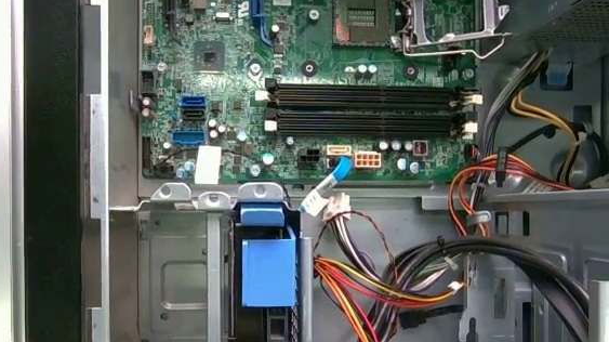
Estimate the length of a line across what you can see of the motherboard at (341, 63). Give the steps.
Actual size ≈ 24.7 cm
Opposite edges: (141, 63), (475, 63)
Apparent size = 475 − 141 = 334 px
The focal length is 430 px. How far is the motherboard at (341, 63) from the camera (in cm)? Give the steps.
Depth = focal length × actual size / apparent size = 430 × 24.7 / 334 = 31.8 cm
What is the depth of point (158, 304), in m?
0.322
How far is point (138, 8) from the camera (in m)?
0.305
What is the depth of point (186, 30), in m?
0.307
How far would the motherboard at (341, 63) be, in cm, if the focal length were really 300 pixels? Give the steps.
Depth = focal length × actual size / apparent size = 300 × 24.7 / 334 = 22.2 cm
